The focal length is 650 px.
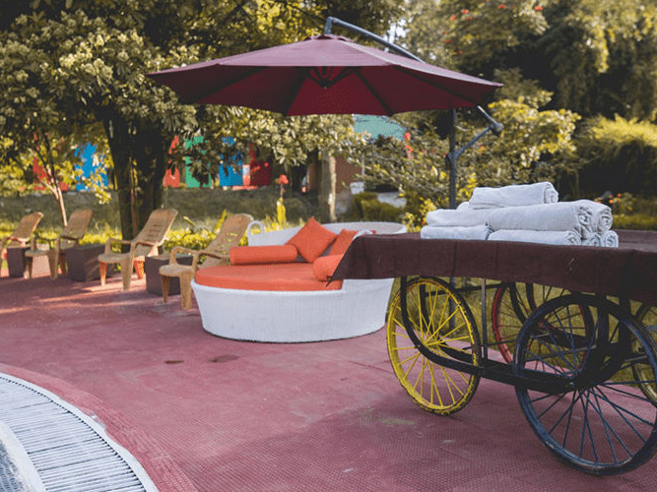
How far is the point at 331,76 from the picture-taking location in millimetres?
6383

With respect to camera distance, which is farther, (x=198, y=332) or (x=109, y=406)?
(x=198, y=332)

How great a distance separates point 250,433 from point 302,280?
2.25 meters

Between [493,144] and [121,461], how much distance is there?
26.5ft

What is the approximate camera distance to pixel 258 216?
19.3 meters

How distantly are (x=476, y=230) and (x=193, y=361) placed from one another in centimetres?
275

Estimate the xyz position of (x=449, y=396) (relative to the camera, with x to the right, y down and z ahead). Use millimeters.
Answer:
(766, 950, 4115)

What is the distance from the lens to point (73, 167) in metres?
14.2

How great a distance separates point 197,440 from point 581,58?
16.0m

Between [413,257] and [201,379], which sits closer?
[413,257]

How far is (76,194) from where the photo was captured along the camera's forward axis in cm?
2137

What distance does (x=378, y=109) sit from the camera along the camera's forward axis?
6715 mm

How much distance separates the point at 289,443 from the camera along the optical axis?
3.40 metres

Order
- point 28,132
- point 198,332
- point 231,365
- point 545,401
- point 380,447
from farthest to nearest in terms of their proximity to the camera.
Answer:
1. point 28,132
2. point 198,332
3. point 231,365
4. point 545,401
5. point 380,447

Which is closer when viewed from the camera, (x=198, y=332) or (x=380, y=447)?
(x=380, y=447)

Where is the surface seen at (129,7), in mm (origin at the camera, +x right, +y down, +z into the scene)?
(-2457, -2950, 8068)

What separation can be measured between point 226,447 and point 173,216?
598 cm

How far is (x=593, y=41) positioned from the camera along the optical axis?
1606 cm

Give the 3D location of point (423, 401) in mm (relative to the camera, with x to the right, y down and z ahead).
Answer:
(559, 923, 3849)

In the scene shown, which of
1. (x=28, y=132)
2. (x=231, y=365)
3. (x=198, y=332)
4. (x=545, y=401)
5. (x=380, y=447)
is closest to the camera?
(x=380, y=447)

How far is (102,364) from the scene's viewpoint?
511cm

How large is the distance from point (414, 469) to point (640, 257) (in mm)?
1392

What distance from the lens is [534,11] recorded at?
47.1ft
